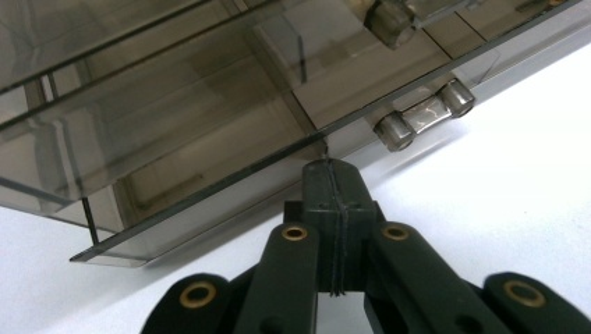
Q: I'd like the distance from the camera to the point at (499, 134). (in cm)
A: 11.9 cm
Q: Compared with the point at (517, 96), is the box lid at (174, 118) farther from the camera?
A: nope
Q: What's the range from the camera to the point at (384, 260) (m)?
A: 0.063 m
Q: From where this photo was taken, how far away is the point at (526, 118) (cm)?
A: 12.1 cm
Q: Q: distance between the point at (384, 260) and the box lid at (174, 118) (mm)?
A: 60 mm
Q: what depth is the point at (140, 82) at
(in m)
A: 0.064 m
